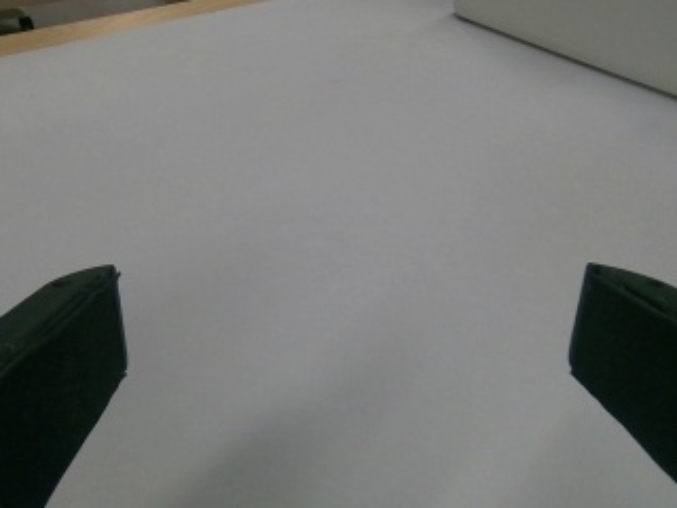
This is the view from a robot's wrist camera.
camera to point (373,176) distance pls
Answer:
Roughly 0.246 m
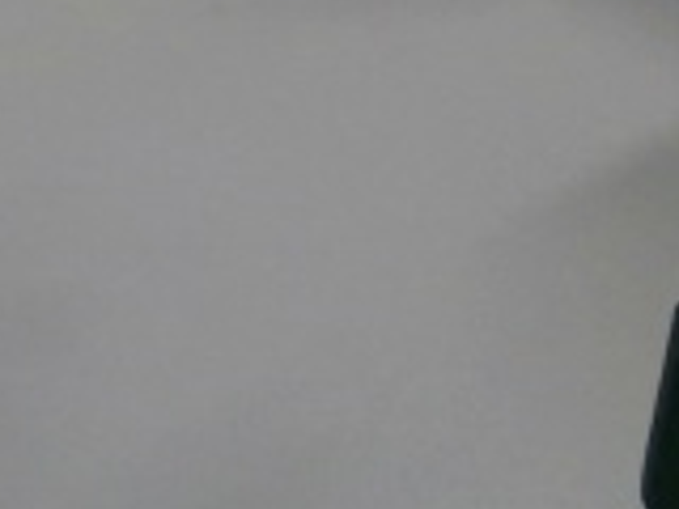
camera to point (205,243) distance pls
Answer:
Roughly 0.245 m
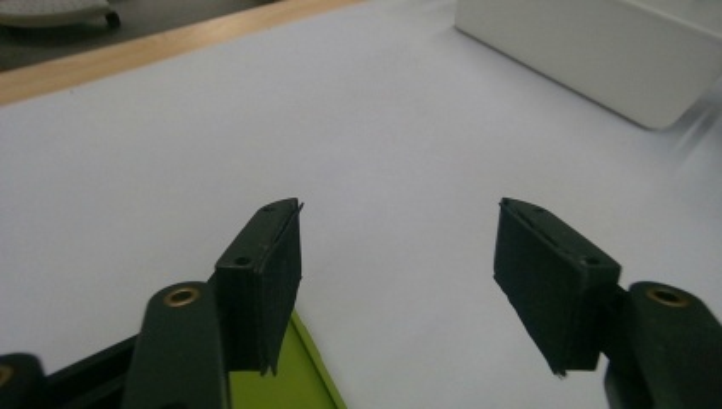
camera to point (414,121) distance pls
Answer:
Roughly 0.337 m
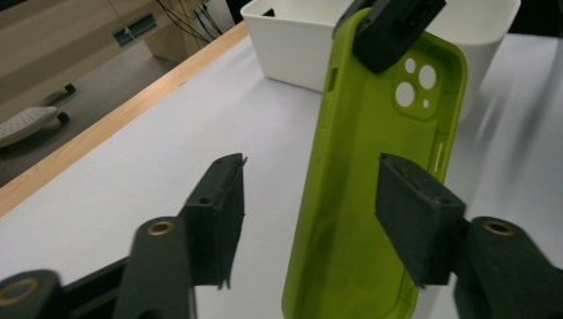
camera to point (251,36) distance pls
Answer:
Roughly 0.363 m
